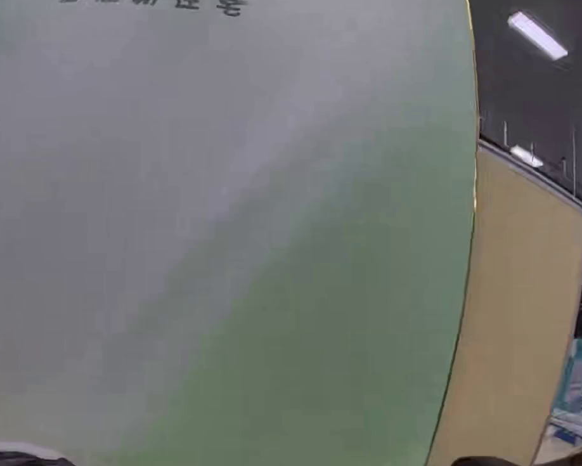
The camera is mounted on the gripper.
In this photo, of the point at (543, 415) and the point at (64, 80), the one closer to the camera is the point at (64, 80).
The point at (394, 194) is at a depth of 51 centimetres.
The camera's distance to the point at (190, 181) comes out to 44 centimetres.
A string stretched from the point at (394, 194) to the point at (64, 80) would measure 49 centimetres.
